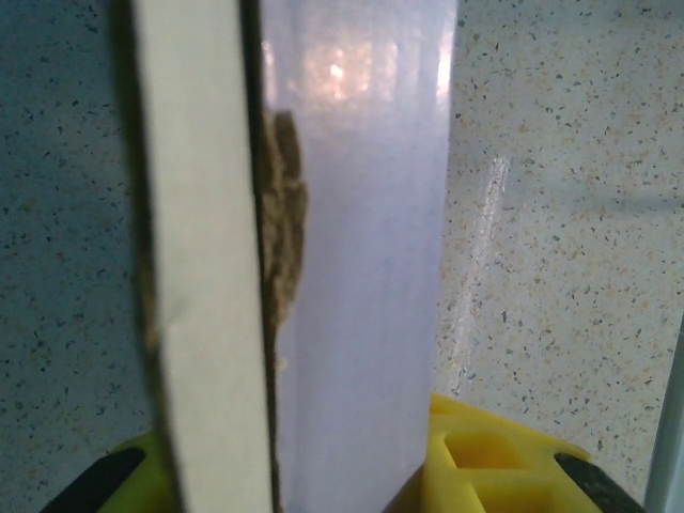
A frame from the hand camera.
What depth does the camera see the point at 426,463 at (millimeters)? Answer: around 62 millimetres
Guess how far the point at 90,328 is from the lens. Answer in millimeters. Answer: around 189 millimetres
Estimate how far from the lens the point at 36,488 is. Answer in millimeters. Answer: around 187 millimetres
Camera distance of the point at 356,15 (millimeters)? Answer: around 52 millimetres
Please report the distance between the lens and the point at 465,84. Answer in millimeters. Answer: around 207 millimetres
Estimate how far from the lens the point at 64,217 is. Answer in millimeters. Answer: around 188 millimetres
